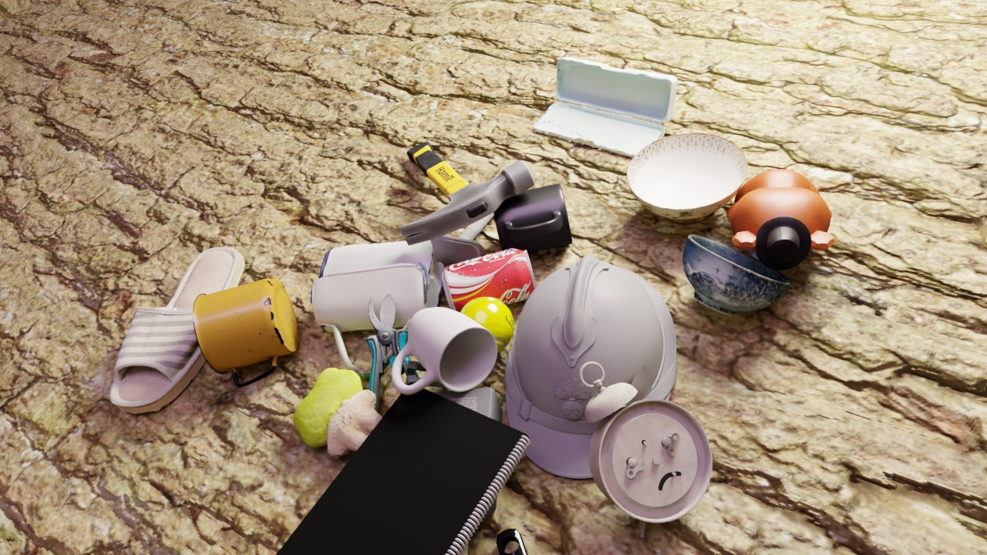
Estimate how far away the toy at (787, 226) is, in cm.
79.1
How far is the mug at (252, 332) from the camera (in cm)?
85.9
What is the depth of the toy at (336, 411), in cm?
76.9
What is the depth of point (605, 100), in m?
1.000
